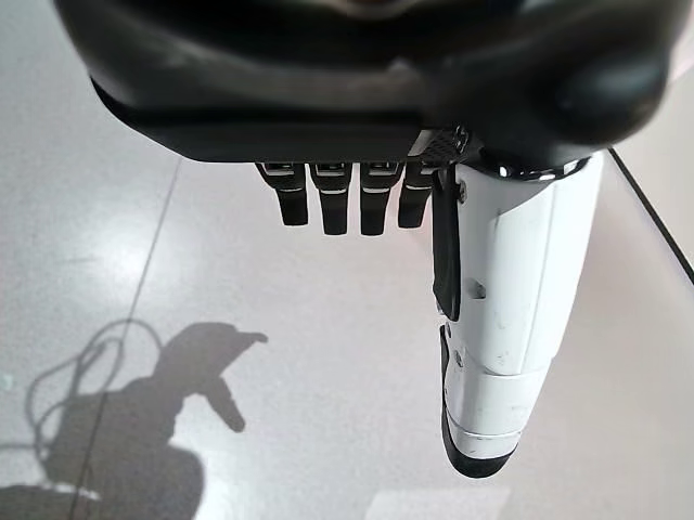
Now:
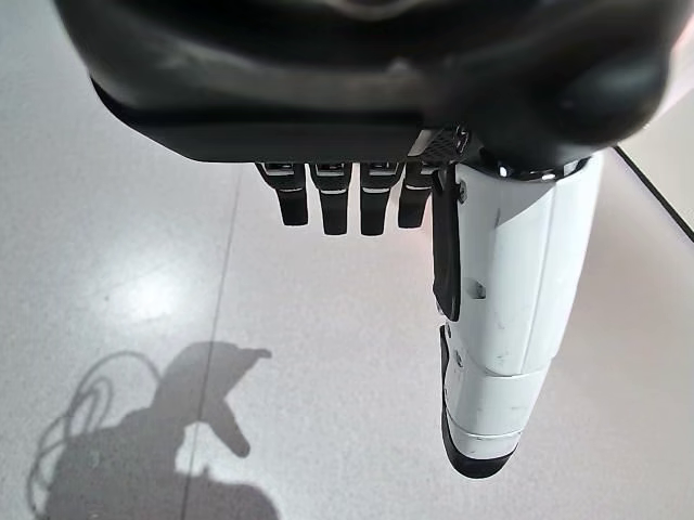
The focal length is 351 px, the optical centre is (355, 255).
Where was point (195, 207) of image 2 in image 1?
[137, 154]
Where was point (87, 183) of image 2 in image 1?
[23, 121]
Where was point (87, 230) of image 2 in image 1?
[18, 167]
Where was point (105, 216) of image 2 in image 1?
[40, 155]
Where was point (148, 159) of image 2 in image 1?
[91, 102]
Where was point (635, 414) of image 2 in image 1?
[568, 383]
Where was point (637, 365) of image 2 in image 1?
[578, 339]
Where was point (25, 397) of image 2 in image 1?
out of view
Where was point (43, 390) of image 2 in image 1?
out of view
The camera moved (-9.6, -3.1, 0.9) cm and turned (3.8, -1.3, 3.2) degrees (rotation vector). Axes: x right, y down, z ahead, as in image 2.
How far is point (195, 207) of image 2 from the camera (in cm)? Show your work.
Match in image 1: (137, 154)
Lens distortion: small
With the camera's turn undone = (137, 154) rotated by (-3.8, 1.3, -3.2) degrees = (147, 192)
Shift in x = 147 − 195 = -48 px
Pixels from centre = 147 − 355 = -208 px
Depth = (focal length × move right − pixels from centre × move ahead) / shift = (351 × (-9.6) − (-208) × 0.9) / (-48) = (-3369.6 − (-187.2)) / (-48) = -3182.4 / (-48) = 66.3 cm
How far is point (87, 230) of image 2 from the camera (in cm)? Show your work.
Match in image 1: (18, 167)
Lens distortion: small
With the camera's turn undone = (18, 167) rotated by (-3.8, 1.3, -3.2) degrees = (33, 211)
Shift in x = 33 − 87 = -54 px
Pixels from centre = 33 − 355 = -322 px
Depth = (focal length × move right − pixels from centre × move ahead) / shift = (351 × (-9.6) − (-322) × 0.9) / (-54) = (-3369.6 − (-289.8)) / (-54) = -3079.8 / (-54) = 57.0 cm
